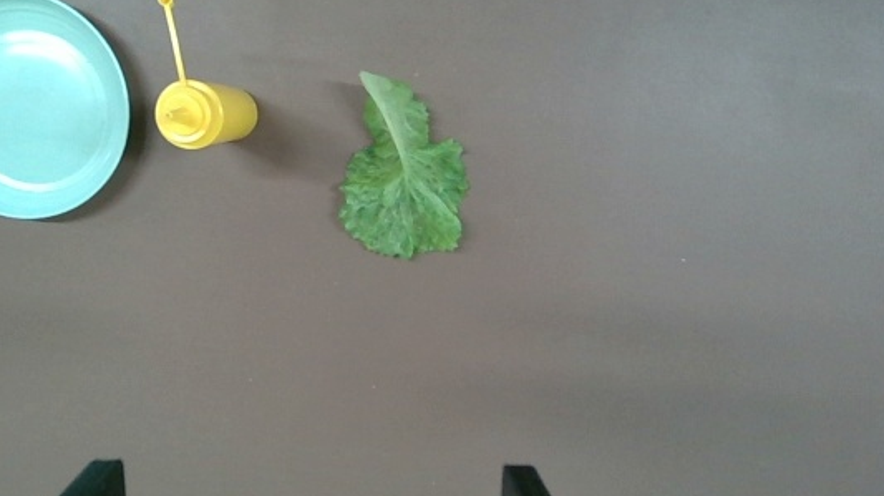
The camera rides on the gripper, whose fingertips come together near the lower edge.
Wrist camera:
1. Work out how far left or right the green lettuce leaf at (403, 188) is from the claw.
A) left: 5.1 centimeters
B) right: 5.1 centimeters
B
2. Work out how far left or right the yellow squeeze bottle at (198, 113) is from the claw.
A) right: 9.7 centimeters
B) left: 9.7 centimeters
B
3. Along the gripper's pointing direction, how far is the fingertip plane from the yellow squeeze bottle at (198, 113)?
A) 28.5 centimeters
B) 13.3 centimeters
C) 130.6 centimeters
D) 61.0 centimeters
A
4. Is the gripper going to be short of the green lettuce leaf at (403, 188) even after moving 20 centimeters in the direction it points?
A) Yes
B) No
A
